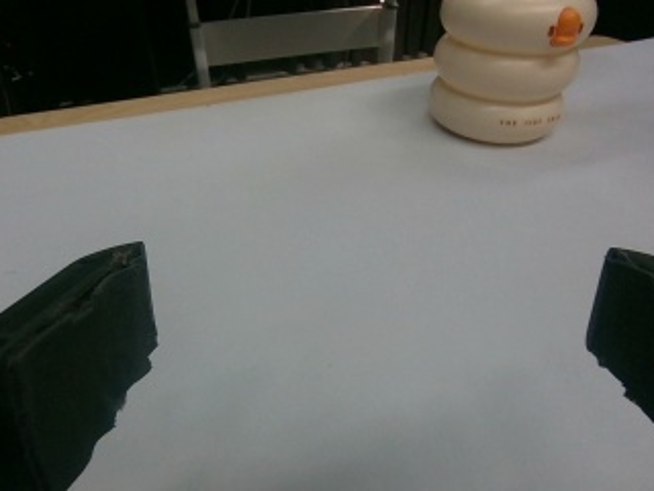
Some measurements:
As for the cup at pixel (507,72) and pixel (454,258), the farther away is the cup at pixel (507,72).
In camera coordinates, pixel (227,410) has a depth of 17 cm.
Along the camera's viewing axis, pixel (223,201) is 27 cm out.
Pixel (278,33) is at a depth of 166 cm.
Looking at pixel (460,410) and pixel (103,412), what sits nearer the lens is pixel (103,412).
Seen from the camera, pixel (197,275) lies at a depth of 22 cm.
